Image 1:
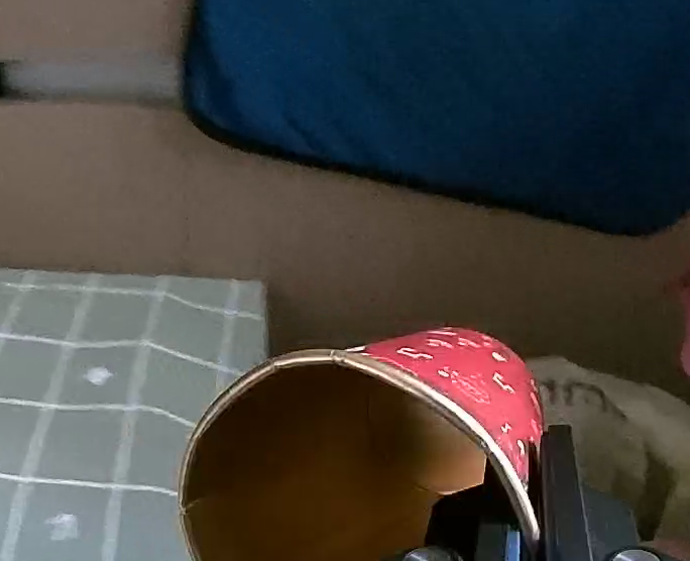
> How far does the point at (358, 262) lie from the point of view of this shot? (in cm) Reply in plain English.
About 41.8 centimeters from the camera.
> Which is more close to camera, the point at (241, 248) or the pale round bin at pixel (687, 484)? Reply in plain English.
It's the pale round bin at pixel (687, 484).
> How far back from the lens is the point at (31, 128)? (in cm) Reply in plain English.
I'd estimate 34.3 centimeters.
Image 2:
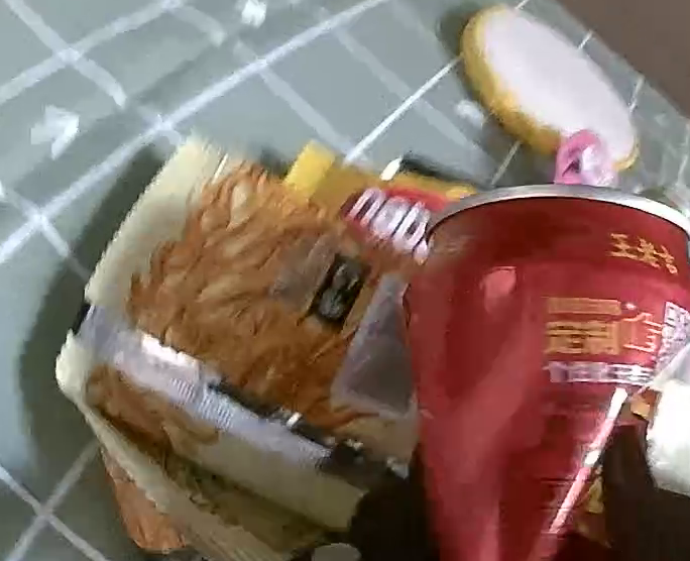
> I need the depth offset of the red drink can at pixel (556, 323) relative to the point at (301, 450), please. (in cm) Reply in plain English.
-4.3 centimeters.
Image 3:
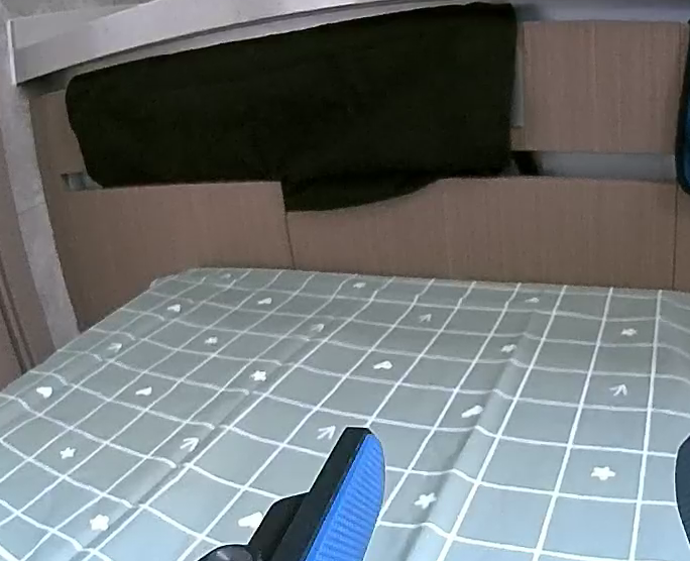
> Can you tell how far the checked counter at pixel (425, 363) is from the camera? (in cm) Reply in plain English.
49.8 centimeters or so.
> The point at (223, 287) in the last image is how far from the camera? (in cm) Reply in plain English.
72.8 centimeters or so.
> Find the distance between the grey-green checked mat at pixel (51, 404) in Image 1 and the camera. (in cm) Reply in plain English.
Depth: 30.0 centimeters.
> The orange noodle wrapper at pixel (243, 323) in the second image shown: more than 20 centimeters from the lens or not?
no
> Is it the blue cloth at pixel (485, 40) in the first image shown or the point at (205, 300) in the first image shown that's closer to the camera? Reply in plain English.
The blue cloth at pixel (485, 40) in the first image shown is closer to the camera.
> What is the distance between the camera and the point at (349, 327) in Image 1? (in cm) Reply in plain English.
The depth is 44.6 centimeters.
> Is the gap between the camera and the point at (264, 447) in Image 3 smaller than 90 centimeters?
yes
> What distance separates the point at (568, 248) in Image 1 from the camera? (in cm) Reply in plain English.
42.5 centimeters, roughly.
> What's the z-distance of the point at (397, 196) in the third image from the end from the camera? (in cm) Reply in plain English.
Somewhere near 39.2 centimeters.
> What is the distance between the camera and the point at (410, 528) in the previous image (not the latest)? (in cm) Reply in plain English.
8.6 centimeters, roughly.
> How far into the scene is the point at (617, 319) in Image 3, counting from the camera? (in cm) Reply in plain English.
Depth: 51.9 centimeters.
